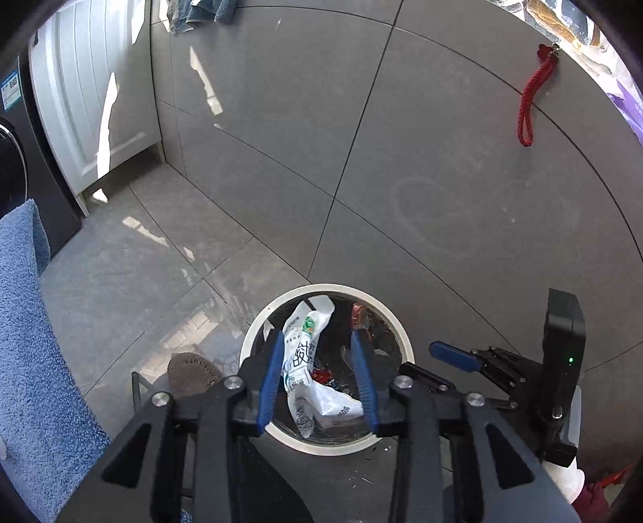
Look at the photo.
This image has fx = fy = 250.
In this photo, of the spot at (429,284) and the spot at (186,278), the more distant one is the spot at (186,278).
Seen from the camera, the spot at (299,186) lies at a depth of 458 millimetres.
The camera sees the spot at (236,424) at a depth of 64 millimetres.
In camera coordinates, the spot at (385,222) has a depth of 388 millimetres.
